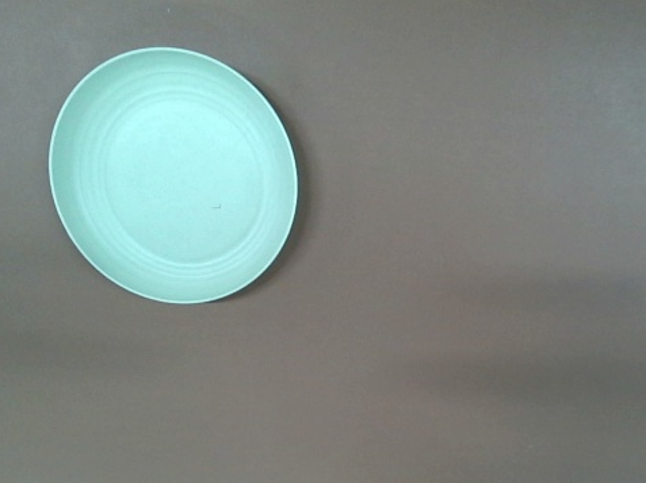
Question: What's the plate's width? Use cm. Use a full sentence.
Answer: The width of the plate is 22.8 cm.

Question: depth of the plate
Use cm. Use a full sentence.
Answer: In camera coordinates, the plate has a depth of 48.9 cm.

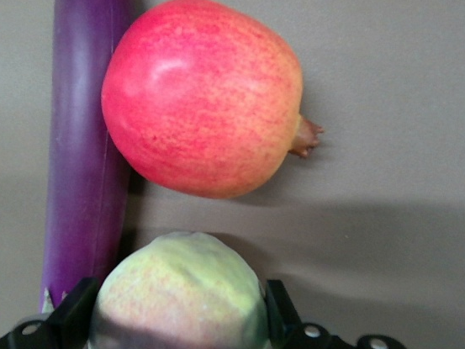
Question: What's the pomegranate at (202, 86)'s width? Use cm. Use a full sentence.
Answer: The width of the pomegranate at (202, 86) is 6.9 cm.

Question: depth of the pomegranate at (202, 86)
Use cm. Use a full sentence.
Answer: In camera coordinates, the pomegranate at (202, 86) has a depth of 9.8 cm.

